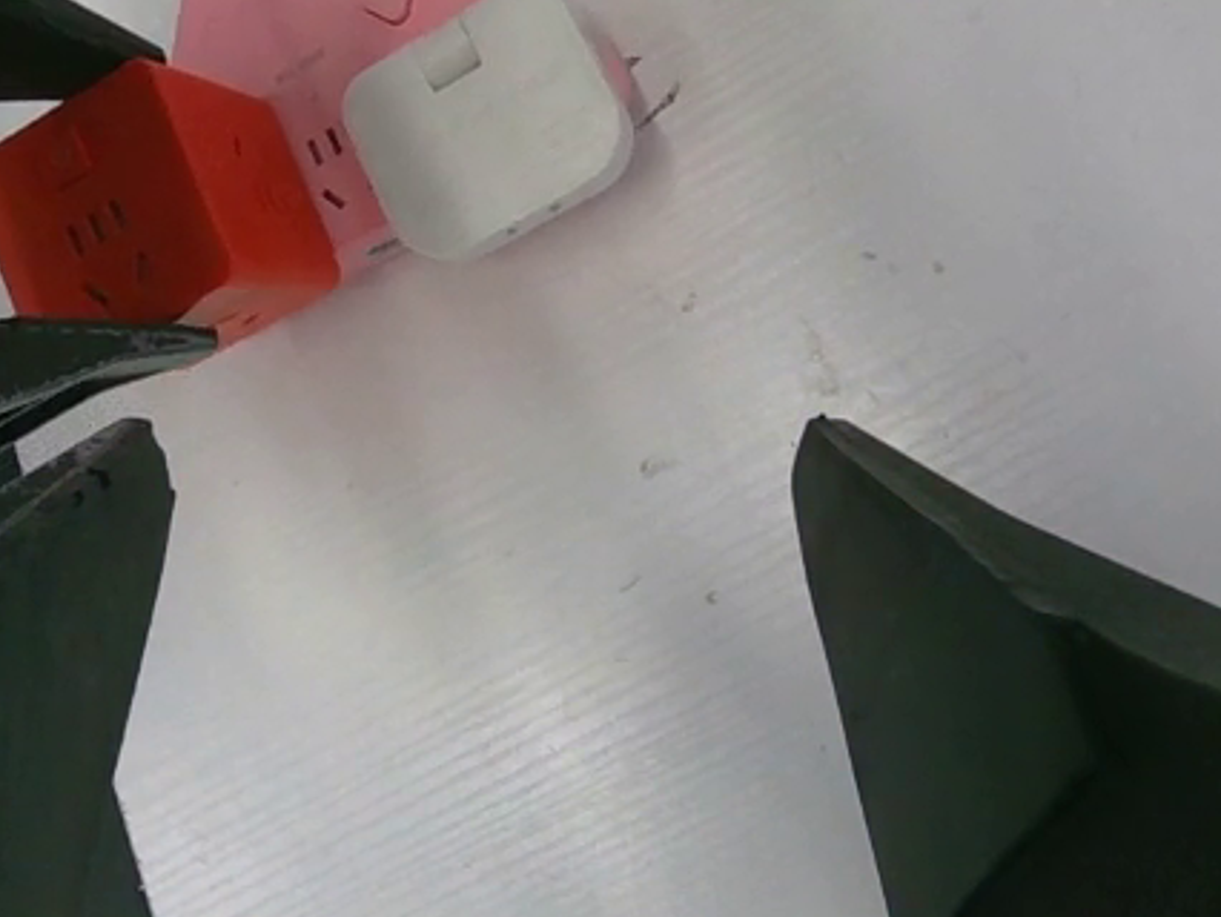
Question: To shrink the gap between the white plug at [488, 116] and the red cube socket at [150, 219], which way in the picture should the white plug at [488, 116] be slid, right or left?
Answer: left

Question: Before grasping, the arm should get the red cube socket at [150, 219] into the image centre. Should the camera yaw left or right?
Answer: left

